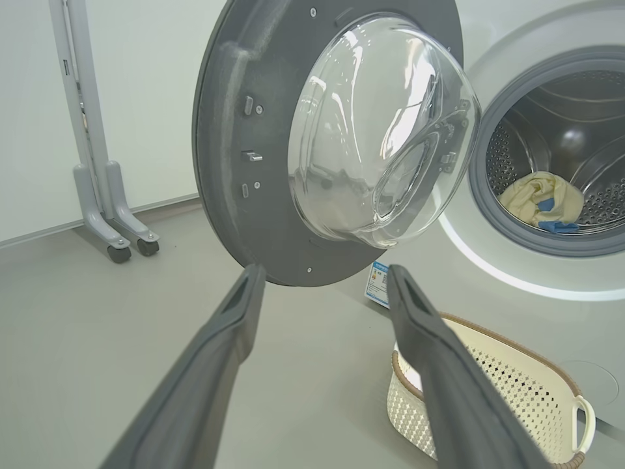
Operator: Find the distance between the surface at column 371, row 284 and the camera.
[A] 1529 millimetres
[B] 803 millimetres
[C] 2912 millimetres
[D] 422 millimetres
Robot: [B]
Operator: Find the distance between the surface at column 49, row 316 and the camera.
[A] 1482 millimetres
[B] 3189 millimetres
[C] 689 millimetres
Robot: [C]
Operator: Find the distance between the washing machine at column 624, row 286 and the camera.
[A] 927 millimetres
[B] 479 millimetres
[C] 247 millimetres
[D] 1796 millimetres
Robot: [B]
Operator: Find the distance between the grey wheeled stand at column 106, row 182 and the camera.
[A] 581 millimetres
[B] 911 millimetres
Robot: [B]
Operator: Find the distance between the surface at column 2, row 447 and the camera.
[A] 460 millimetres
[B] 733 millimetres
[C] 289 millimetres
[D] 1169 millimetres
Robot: [A]
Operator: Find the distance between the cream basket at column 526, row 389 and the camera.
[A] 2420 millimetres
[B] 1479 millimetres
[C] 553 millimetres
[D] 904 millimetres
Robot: [C]
